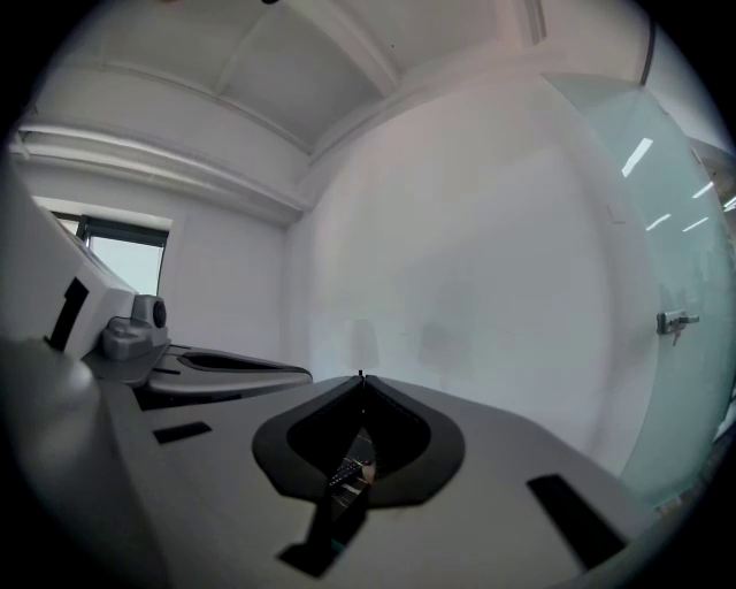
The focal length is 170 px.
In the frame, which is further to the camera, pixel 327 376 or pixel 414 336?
pixel 327 376

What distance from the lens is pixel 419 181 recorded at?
0.840 m

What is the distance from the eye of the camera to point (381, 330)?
91.1 cm

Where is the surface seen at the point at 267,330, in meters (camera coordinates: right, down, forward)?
(-0.953, 0.370, 1.500)

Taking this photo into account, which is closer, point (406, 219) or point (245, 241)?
point (406, 219)

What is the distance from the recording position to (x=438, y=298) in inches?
29.41

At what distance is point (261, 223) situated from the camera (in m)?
1.505

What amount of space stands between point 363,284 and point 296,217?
1.118 meters

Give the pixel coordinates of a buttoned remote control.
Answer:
(346, 472)

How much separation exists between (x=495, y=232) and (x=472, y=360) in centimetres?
54.5

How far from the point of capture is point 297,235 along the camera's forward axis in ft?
5.050

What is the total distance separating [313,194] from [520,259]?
163.3cm

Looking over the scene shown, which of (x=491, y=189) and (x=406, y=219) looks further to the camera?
(x=406, y=219)

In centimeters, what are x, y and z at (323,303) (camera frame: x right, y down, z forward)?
(-31.2, 8.0, 120.9)

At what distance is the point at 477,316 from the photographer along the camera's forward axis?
0.641 meters

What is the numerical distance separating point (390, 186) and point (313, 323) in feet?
3.531

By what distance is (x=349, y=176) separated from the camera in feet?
3.904

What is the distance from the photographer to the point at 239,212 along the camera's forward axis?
1.315 meters
